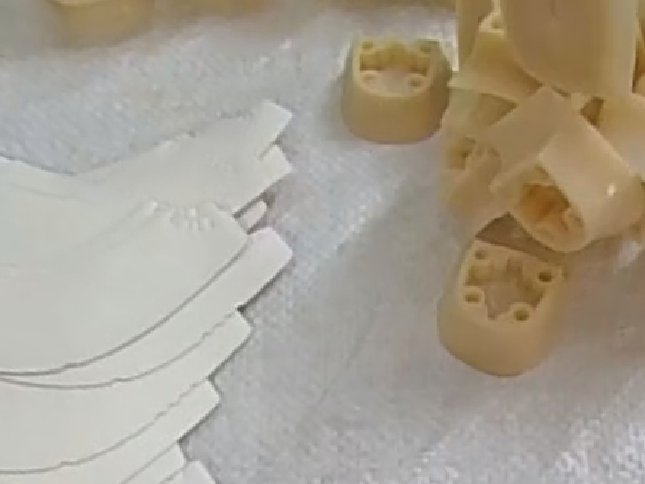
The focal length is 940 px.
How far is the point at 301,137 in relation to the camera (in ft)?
1.136

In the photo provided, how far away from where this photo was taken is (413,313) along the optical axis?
30.5 cm

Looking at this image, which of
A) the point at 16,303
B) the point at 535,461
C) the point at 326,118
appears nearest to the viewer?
the point at 535,461

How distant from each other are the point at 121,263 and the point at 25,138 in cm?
7.5

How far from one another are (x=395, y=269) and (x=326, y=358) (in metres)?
0.038

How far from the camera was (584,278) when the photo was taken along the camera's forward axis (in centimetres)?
30.3

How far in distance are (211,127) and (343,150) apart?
0.048 m

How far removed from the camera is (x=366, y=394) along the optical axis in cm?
29.3

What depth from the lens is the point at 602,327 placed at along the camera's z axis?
295mm

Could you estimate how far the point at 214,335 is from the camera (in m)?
0.307

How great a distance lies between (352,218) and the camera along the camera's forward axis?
0.325 m

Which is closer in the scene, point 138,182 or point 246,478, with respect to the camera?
point 246,478

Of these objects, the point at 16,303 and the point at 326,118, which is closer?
the point at 16,303

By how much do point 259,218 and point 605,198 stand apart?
12.3 centimetres

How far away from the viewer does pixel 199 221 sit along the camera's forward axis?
31.8 centimetres

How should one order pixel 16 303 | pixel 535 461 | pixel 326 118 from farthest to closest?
1. pixel 326 118
2. pixel 16 303
3. pixel 535 461

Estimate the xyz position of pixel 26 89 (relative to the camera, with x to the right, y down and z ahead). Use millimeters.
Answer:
(-108, -56, 367)

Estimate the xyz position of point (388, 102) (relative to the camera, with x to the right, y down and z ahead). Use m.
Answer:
(0.023, -0.049, 0.332)

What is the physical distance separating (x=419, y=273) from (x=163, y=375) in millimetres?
88

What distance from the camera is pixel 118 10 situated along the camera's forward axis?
38.5 cm

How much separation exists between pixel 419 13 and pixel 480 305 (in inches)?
5.33

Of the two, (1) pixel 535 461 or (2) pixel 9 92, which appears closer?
(1) pixel 535 461

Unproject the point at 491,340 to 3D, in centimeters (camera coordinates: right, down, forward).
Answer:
(5.2, 3.0, 28.5)
